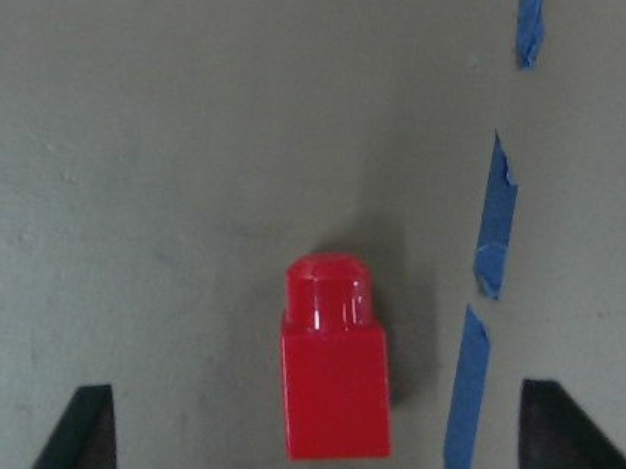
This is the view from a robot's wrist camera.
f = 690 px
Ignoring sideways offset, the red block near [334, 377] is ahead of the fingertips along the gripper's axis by 0.042 m.
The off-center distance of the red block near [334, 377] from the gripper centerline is 0.009 m right.
